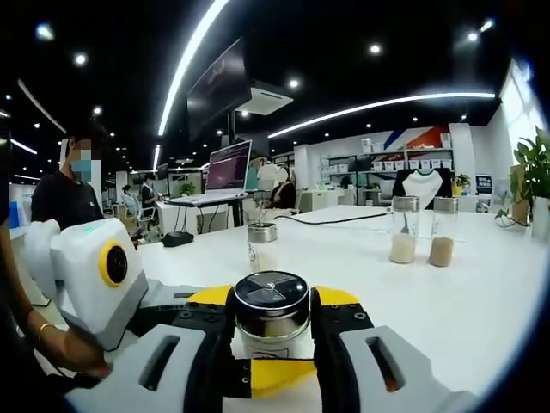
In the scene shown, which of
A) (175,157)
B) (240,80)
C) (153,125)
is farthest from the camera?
(175,157)

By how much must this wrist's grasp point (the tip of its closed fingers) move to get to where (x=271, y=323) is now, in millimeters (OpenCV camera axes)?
(-12, 8, -44)

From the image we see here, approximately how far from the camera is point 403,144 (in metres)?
3.899

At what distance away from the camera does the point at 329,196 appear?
3496 mm

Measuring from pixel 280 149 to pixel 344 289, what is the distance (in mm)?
5821

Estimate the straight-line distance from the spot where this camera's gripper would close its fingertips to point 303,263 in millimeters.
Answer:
216

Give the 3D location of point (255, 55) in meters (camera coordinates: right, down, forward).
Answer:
(-0.260, -2.252, 2.010)

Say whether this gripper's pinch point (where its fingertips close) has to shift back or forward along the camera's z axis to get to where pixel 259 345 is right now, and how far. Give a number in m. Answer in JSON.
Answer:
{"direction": "back", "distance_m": 0.040}

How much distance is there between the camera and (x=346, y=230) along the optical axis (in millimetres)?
550

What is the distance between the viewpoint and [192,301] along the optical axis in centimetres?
8.0

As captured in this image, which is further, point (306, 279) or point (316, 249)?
point (316, 249)

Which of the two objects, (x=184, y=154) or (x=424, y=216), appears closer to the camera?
(x=424, y=216)

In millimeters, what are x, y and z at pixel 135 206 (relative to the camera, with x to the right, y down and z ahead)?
(-2788, 11, 2906)

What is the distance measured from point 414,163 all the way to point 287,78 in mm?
3719

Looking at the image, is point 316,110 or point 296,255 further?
point 316,110

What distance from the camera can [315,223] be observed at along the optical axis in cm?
66.0

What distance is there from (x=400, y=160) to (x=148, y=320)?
543.2 cm

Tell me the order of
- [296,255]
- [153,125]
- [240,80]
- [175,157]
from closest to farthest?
[296,255]
[240,80]
[153,125]
[175,157]

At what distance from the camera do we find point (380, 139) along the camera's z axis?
4.570 meters

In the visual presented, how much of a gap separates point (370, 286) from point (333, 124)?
5.719 metres

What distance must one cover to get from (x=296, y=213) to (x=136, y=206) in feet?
10.171

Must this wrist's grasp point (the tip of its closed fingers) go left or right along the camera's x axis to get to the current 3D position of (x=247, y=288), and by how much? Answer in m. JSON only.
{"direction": "left", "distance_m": 0.026}

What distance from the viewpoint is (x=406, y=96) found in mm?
2298

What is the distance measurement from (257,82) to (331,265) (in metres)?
3.111

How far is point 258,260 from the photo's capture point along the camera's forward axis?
0.262m

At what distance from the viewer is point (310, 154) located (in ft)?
18.420

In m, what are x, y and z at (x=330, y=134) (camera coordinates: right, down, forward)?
(1.832, -2.292, 5.290)
